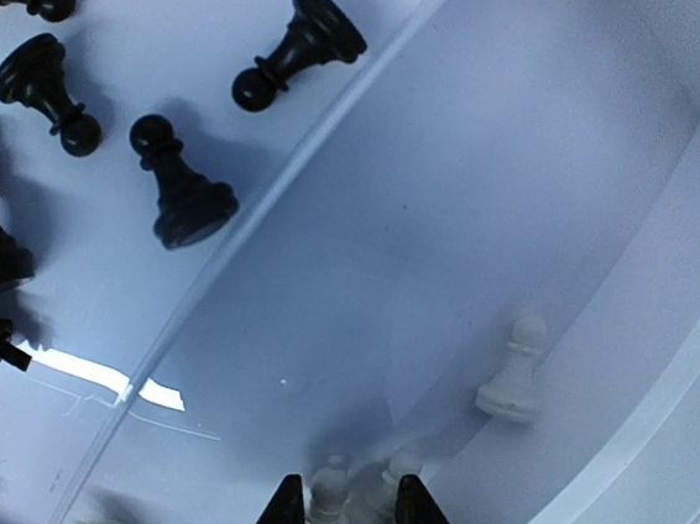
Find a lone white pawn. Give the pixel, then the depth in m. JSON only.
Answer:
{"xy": [513, 376], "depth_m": 0.090}

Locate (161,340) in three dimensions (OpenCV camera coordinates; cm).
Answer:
(-3.9, 1.6, 8.0)

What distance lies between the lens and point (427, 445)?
10.0cm

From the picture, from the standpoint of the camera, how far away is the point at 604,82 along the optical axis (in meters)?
0.08

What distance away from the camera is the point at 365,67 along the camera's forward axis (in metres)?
0.07

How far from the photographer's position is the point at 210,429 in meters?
0.09

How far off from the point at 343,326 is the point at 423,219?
28 mm

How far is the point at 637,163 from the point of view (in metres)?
0.09

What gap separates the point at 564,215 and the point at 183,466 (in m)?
0.11

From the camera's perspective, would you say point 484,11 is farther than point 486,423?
No

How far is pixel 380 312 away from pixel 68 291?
6.7 cm

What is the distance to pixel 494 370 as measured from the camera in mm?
97

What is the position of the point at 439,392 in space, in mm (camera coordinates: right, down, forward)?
(22, 31, 96)

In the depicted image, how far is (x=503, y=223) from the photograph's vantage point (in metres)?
0.09

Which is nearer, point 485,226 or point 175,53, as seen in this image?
point 175,53

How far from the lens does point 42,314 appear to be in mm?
75

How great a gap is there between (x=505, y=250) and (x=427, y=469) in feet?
0.20

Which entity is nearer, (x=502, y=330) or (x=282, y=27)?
(x=282, y=27)
